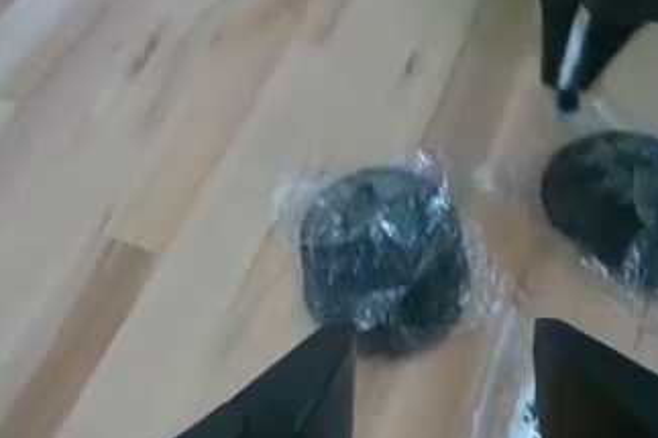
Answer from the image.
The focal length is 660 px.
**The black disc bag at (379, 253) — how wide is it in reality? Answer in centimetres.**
8.1 cm

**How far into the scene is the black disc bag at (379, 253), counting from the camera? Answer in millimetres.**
298 mm

